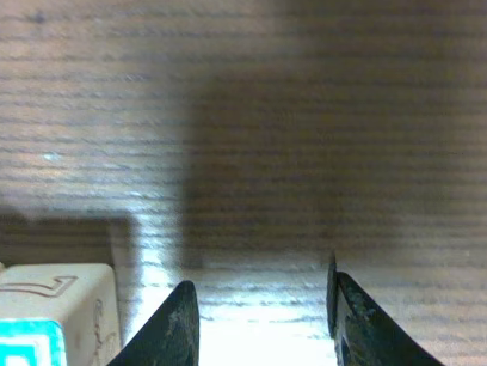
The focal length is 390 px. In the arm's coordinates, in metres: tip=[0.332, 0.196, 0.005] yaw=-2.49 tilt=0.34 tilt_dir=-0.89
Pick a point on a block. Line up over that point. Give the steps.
Block: at (26, 334)
Going straight down, the gripper lands at: (255, 289)
Gap right in the image ≈ -0.047 m
Gap up in the image ≈ 0.003 m
Image right, in the arm's axes = (cos(yaw), sin(yaw)) = (cos(-2.49), sin(-2.49)) = (-0.795, -0.606)
Image up, in the arm's axes = (-sin(yaw), cos(yaw)) = (0.606, -0.795)
Move = gap right · image right + gap up · image up = -0.047 · (-0.795, -0.606) + 0.003 · (0.606, -0.795) = (0.039, 0.026) m
Goal = tip + move = (0.332, 0.196) + (0.039, 0.026) = (0.371, 0.222) m
Distance to move = √(0.039² + 0.026²) = 0.047 m
Lined up to begin with (within 0.02 m)? 0.047 ≥ 0.02, so no
